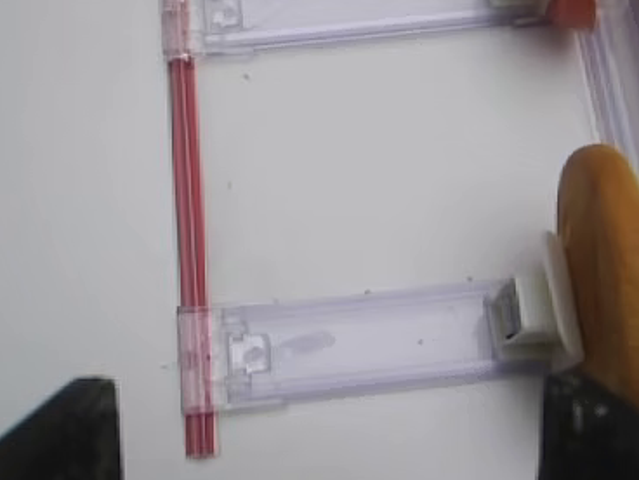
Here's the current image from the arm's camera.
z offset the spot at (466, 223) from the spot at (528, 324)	5.5 centimeters
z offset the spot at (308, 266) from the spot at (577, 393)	21.2 centimeters
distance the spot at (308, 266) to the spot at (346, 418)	5.7 centimeters
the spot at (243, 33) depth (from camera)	34.7 centimeters
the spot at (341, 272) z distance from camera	31.8 centimeters
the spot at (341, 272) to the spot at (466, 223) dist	5.1 centimeters
